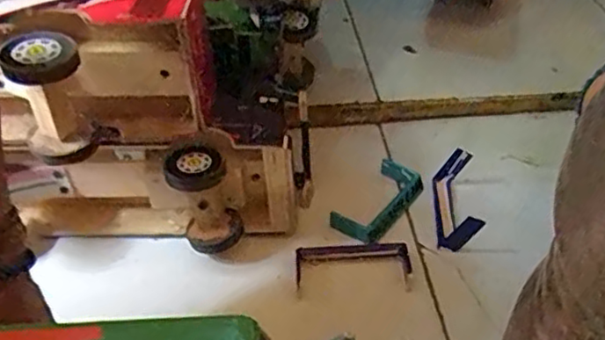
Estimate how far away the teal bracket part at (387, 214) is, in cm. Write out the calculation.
Endpoints: (345, 235), (412, 169)
Real size ≈ 9.7 cm
Size in pixels = √((412 - 345)² + (235 - 169)²) = 94 px
Focal length ≈ 640 px
Distance from the camera = focal length × real size / size in pixels = 640 × 9.7 / 94 = 66.0 cm
